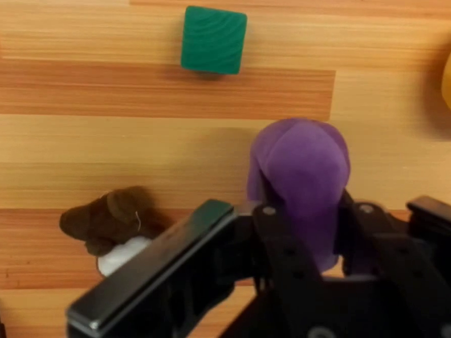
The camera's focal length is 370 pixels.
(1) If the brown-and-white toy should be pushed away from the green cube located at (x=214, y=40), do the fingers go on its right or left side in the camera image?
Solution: right
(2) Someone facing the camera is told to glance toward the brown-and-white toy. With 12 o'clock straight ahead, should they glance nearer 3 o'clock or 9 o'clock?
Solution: 3 o'clock
